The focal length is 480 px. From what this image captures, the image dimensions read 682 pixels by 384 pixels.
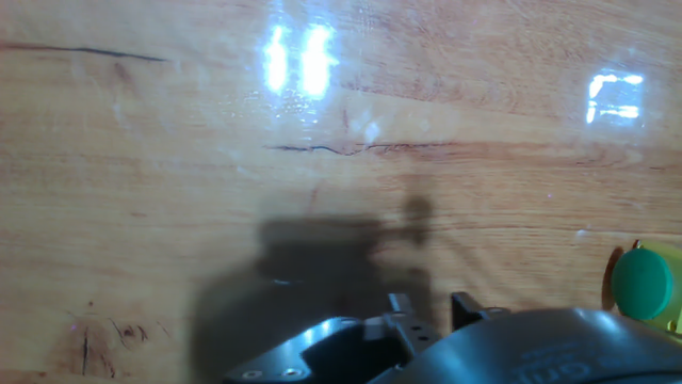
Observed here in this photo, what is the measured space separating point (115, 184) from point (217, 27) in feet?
0.501

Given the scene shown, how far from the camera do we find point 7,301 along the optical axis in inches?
15.71

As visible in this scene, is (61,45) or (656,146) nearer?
(61,45)

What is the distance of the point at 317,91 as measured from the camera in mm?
406

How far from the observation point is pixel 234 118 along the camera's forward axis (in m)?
0.401

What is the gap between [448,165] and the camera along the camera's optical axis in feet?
1.405

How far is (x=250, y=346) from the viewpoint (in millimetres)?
430

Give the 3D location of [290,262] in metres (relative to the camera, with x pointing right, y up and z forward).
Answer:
(-0.051, -0.061, 0.423)

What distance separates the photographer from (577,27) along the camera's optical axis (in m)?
0.425

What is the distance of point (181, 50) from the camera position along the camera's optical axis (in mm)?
389

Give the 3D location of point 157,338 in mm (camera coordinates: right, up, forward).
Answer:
(-165, -125, 419)

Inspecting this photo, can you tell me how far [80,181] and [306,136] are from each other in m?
0.187

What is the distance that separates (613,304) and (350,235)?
26.6cm

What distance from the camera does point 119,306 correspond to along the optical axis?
411 mm

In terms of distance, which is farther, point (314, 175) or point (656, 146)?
point (656, 146)

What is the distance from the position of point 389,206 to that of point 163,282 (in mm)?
205

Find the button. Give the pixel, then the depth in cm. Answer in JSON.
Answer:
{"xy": [643, 285], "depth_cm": 41.7}

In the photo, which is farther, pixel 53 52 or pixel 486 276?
pixel 486 276
